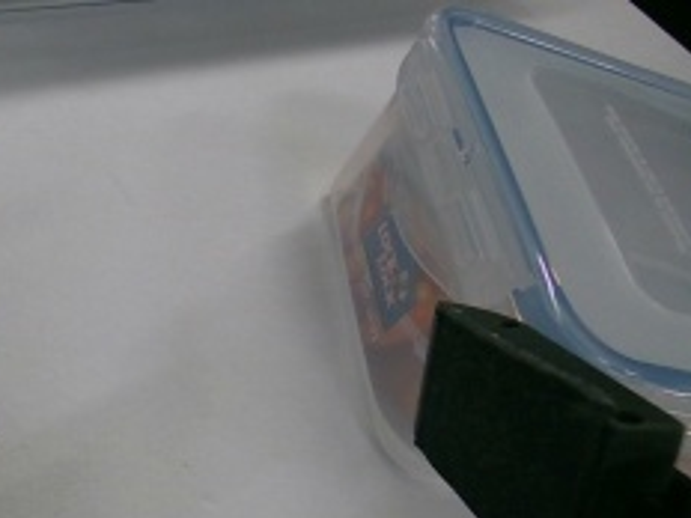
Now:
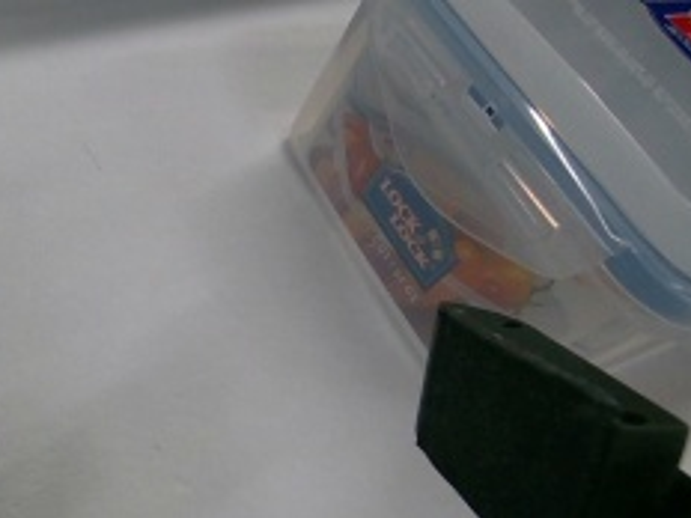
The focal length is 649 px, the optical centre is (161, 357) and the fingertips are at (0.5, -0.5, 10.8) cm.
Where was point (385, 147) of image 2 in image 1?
[390, 193]
